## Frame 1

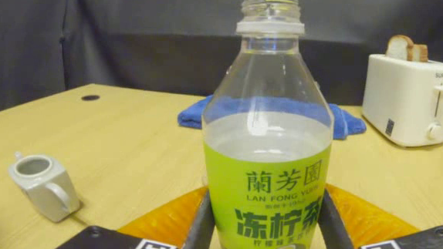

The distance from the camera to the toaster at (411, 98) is 31.5cm.
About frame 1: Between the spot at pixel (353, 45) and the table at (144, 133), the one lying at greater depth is the spot at pixel (353, 45).
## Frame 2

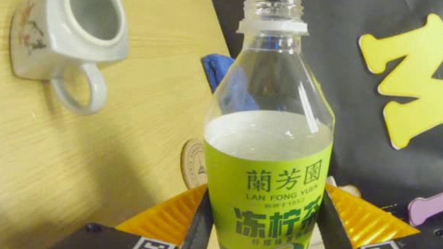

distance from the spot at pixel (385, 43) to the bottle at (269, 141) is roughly 65.1cm
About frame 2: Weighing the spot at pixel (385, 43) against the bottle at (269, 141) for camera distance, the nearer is the bottle at (269, 141).
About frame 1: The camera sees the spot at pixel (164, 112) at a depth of 54.6cm.
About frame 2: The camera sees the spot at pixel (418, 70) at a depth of 51.0cm.
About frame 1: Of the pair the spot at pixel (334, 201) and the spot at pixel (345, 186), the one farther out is the spot at pixel (345, 186).
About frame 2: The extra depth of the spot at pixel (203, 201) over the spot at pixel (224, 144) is 2.8cm.
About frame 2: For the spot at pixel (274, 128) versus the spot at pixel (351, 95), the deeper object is the spot at pixel (351, 95).
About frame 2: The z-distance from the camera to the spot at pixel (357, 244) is 7.4cm.
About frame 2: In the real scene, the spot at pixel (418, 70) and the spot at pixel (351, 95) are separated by 22.2cm, point to point.
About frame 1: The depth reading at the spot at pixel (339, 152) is 36.6cm.
